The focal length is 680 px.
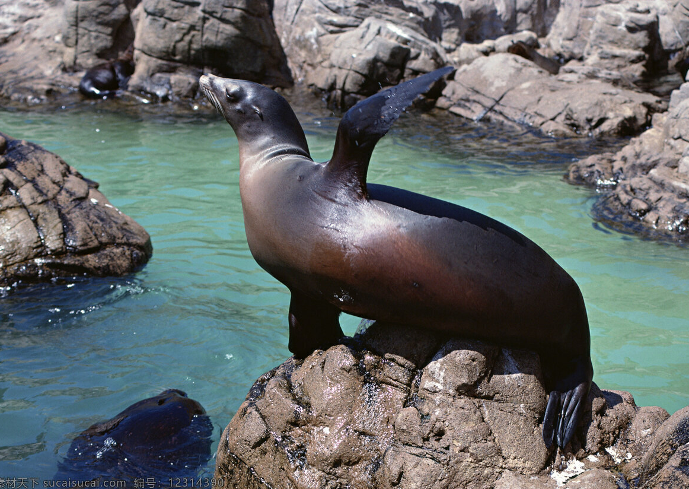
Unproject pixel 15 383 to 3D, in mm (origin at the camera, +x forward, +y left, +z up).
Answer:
(4192, 2024, -851)

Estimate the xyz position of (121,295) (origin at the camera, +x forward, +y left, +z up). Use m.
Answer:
(5.42, 1.77, -0.41)

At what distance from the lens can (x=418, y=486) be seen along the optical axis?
8.31 feet

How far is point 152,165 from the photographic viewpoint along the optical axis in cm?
927

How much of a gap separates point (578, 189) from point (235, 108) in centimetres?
573

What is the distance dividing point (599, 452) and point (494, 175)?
6.35 m

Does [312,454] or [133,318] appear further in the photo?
[133,318]

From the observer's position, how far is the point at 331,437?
8.87 feet

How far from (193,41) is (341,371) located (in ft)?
39.3

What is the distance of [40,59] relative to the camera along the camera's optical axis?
1441cm

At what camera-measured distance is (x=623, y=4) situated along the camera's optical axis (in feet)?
48.0

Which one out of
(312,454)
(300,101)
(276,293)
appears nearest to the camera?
(312,454)

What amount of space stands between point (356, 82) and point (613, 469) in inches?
418

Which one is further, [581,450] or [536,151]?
[536,151]

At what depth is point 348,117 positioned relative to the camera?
2.52 m

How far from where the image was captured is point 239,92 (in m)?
3.50

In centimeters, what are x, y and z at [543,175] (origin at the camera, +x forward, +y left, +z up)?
(873, -254, 88)

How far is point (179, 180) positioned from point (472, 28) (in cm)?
999

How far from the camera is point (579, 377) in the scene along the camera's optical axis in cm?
281

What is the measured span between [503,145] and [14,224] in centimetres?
705

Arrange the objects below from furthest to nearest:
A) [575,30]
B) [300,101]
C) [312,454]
[575,30] → [300,101] → [312,454]

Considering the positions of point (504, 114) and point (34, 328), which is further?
point (504, 114)

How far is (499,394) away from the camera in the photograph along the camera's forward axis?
2694 millimetres
